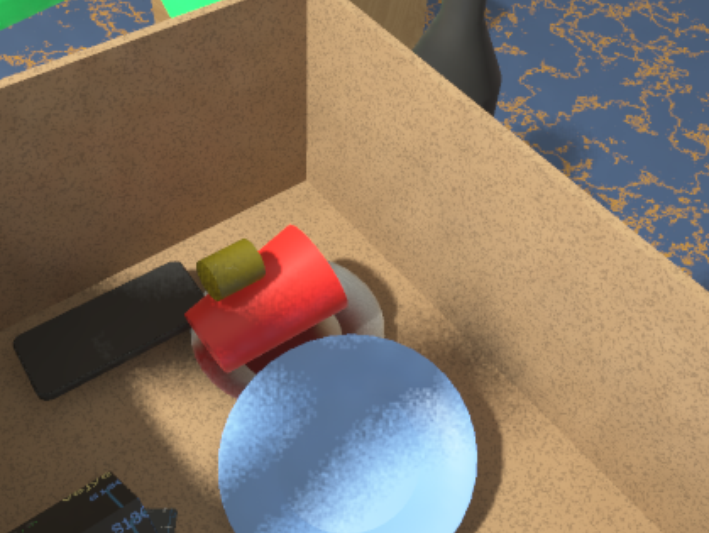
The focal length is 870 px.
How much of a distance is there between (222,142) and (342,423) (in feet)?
0.841

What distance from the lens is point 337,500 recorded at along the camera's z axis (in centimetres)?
62.0

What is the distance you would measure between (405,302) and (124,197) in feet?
0.806

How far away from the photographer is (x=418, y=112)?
2.079 ft

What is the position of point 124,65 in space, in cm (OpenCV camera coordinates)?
(-15.9, -14.0, 61.9)

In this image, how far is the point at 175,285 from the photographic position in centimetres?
71.9

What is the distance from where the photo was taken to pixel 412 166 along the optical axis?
2.214ft

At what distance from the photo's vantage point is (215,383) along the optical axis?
26.30 inches

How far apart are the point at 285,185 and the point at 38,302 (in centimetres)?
24.0

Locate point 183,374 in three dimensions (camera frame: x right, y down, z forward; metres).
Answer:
(-0.134, 0.085, 0.694)

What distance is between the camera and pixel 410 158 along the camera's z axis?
26.42 inches

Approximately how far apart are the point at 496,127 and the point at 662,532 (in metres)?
0.321

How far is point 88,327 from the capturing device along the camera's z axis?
697mm

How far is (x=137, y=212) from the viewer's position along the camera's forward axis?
72.3cm
